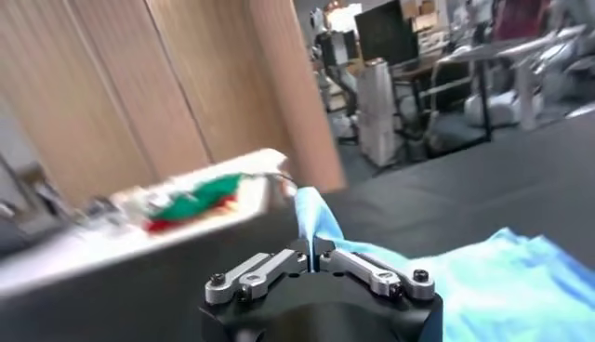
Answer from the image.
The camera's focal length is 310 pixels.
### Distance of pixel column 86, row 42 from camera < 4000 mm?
yes

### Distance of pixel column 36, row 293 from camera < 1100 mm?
yes

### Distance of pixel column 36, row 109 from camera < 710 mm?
no

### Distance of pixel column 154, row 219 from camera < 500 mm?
no

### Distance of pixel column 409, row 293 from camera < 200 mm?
yes

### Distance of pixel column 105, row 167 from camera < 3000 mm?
yes

